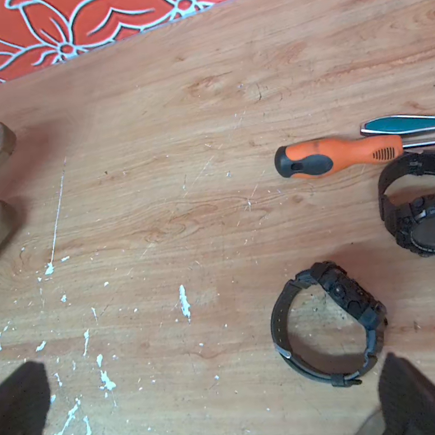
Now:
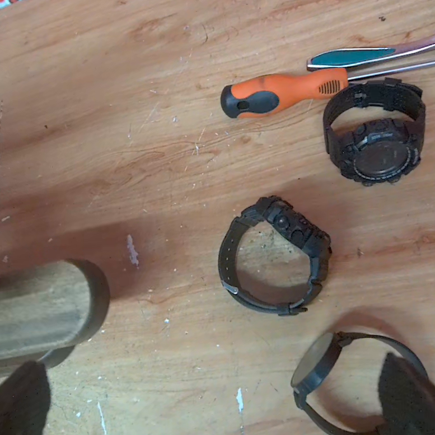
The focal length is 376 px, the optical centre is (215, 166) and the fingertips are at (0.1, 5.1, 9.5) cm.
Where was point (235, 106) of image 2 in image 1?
[289, 167]
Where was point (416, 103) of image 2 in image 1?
out of view
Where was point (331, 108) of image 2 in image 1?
[385, 175]
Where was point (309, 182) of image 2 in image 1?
[362, 247]
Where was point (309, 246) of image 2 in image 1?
[366, 317]
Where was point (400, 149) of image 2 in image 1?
out of view
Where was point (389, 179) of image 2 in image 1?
out of view
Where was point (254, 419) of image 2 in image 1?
out of view
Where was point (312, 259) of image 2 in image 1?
[368, 331]
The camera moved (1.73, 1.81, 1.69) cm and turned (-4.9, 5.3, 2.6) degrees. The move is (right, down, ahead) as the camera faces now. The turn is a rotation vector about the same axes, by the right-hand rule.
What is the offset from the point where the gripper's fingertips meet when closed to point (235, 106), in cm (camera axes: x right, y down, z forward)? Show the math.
Match in image 1: (289, 167)
Lens distortion: small, but non-square pixels can throw off triangulation
Depth by eye ≈ 33.3 cm
Right of the camera ≈ 1.8 cm
Down from the camera ≈ -5.0 cm
Offset = (right, down, depth) - fingertips = (1.8, -5.0, 33.3) - (0.1, 5.1, 9.5) = (1.7, -10.1, 23.8) cm
If I closed now, would that point be between the fingertips? no
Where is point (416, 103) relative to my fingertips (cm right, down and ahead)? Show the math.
Match in image 1: out of view, so can't triangulate
Depth by eye ≈ 28.5 cm
Right of the camera ≈ 15.2 cm
Down from the camera ≈ -4.4 cm
Offset = (right, down, depth) - fingertips = (15.2, -4.4, 28.5) - (0.1, 5.1, 9.5) = (15.1, -9.5, 19.0) cm
If I closed now, would that point be between the fingertips? no
